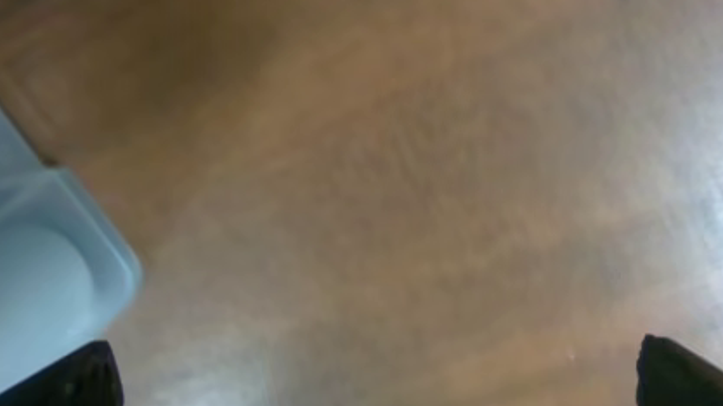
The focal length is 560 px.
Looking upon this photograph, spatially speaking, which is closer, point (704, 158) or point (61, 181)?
point (704, 158)

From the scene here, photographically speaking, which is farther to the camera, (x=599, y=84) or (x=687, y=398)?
(x=599, y=84)

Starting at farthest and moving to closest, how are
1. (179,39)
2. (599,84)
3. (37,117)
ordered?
(37,117) > (179,39) > (599,84)

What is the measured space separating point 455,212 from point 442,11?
8.6 centimetres

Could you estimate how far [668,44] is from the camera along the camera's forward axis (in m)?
0.21

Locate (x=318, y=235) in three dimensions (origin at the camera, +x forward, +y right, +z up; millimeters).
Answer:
(265, -20, -15)

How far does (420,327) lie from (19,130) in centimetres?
21.9

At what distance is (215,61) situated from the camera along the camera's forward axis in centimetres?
24.6

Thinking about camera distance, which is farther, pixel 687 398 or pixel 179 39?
pixel 179 39

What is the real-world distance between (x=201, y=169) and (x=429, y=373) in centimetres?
14.7

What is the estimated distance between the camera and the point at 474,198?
0.24 metres

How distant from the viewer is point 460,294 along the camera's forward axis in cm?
26.1

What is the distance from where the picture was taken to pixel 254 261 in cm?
27.6

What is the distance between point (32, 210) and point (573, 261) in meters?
0.27

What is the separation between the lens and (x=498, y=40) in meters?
0.22

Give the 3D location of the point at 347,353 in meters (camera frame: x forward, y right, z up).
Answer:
(0.283, -0.007, -0.074)

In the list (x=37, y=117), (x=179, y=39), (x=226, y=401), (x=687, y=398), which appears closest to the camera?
(x=687, y=398)

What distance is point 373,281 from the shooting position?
0.27m

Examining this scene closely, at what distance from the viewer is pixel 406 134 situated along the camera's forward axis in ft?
0.79

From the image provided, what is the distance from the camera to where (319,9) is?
9.07 inches

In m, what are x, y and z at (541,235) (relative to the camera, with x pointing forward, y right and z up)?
(0.245, 0.078, -0.014)

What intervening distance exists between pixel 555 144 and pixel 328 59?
0.333 feet

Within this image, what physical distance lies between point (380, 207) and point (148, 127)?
11.5 cm
